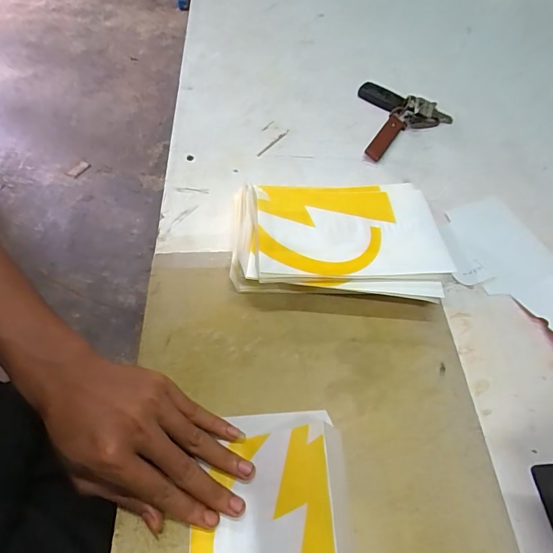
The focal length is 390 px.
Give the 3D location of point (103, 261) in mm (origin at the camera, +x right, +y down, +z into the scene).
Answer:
(-564, -47, 1268)

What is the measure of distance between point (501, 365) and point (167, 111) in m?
1.727

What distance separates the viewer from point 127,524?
0.273m

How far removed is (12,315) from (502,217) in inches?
19.08

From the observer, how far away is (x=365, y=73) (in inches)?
21.83

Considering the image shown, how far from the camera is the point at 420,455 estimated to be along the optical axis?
0.987 feet

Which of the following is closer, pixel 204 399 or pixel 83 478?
pixel 83 478

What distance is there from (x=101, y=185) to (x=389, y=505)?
4.846 feet

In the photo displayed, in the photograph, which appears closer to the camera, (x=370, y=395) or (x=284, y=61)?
(x=370, y=395)

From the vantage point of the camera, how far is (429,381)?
1.086ft

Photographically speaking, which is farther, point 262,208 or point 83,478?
point 262,208

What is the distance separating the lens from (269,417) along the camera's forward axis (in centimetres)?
31.4

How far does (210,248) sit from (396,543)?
303 millimetres

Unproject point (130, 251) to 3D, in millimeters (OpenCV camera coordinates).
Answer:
(-480, -81, 1279)

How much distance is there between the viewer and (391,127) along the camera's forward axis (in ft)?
1.620

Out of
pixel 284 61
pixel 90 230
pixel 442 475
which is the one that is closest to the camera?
pixel 442 475

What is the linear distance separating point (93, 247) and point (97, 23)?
179.6cm

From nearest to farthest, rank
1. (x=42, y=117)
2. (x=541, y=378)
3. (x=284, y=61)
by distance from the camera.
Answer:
(x=541, y=378) → (x=284, y=61) → (x=42, y=117)

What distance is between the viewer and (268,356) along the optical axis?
0.342 meters

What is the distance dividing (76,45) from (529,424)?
2.584 m

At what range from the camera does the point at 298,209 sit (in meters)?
0.389

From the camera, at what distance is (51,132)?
168.5 cm

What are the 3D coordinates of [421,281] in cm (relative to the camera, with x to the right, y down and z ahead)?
(12.8, 0.4, 34.3)
